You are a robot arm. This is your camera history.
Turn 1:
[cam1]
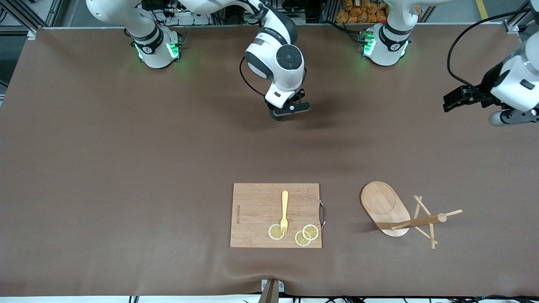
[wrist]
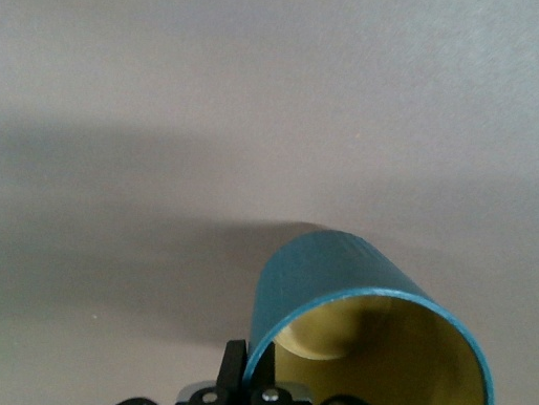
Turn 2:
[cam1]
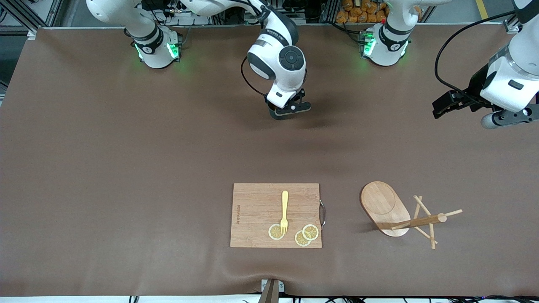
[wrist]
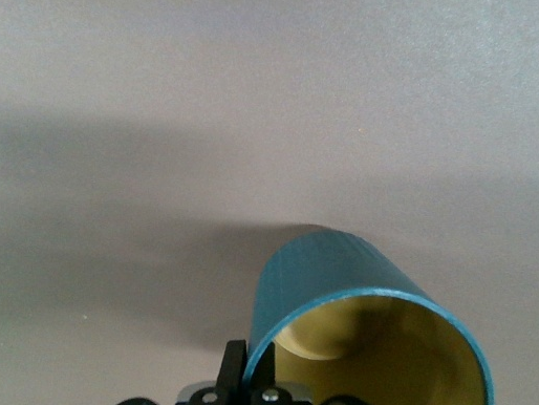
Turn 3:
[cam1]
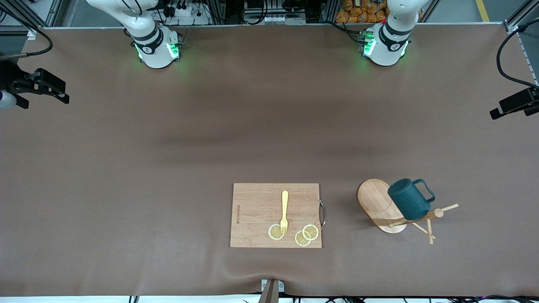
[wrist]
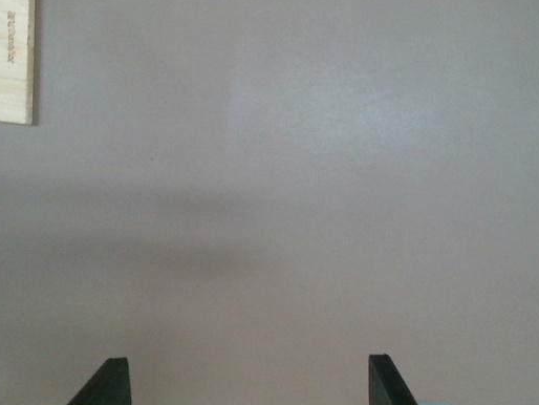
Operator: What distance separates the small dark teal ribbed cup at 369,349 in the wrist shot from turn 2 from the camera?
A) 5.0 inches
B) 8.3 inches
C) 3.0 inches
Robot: B) 8.3 inches
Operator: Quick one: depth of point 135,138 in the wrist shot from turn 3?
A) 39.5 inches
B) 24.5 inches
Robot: B) 24.5 inches
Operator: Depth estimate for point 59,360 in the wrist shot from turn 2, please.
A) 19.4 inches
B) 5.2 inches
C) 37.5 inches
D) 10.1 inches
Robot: D) 10.1 inches
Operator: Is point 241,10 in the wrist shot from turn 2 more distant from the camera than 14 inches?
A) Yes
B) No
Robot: B) No
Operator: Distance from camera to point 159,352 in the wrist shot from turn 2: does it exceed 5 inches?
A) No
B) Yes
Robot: B) Yes
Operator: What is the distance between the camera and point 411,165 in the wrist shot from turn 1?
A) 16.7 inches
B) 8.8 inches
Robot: B) 8.8 inches
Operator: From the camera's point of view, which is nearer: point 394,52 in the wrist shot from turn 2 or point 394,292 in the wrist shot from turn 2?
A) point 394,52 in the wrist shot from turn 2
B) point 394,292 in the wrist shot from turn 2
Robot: B) point 394,292 in the wrist shot from turn 2
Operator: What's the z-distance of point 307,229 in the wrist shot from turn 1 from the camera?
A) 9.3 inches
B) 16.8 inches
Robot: A) 9.3 inches
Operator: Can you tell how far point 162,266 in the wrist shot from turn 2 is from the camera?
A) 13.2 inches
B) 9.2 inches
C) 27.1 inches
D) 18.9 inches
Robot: B) 9.2 inches
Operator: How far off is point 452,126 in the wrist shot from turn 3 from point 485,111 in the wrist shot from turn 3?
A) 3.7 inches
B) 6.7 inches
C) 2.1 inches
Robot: C) 2.1 inches
